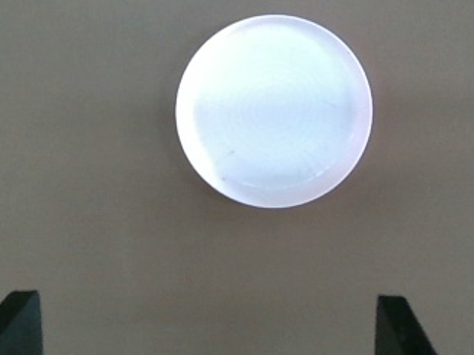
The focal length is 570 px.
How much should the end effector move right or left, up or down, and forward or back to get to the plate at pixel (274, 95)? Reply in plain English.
1.5 inches to the right, 0.8 inches up and 15.2 inches forward in the hand's frame.
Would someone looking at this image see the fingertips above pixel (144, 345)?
Yes.
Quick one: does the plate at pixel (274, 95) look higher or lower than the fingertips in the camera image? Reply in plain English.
The plate at pixel (274, 95) is higher in the camera image.
